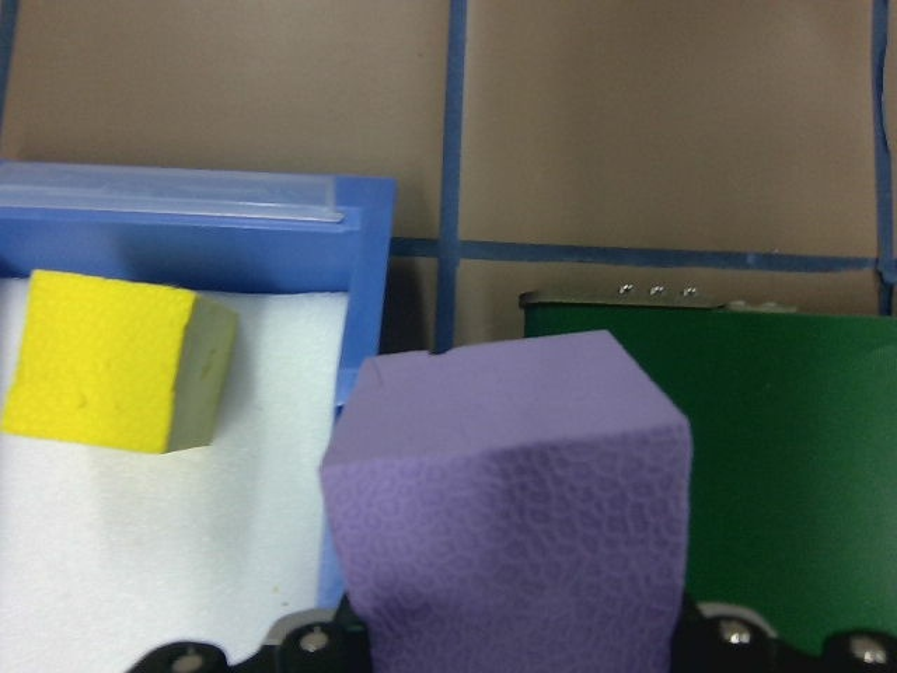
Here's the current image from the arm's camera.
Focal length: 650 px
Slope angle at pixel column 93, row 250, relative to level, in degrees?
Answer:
65 degrees.
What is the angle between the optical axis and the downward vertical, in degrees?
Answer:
7 degrees.
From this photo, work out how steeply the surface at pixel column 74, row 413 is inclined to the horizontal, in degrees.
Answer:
1 degree.
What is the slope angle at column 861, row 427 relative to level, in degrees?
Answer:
1 degree.
